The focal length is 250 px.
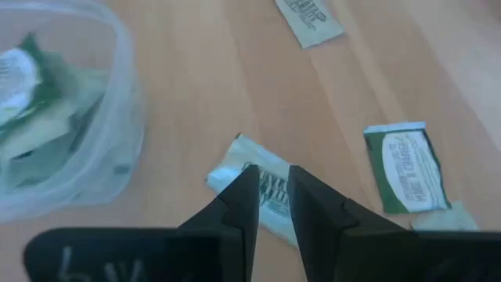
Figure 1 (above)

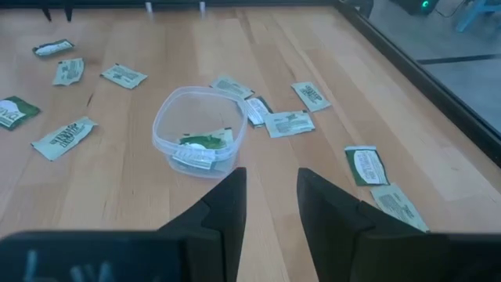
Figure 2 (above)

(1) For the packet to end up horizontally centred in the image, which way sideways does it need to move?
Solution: right
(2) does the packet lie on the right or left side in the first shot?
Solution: right
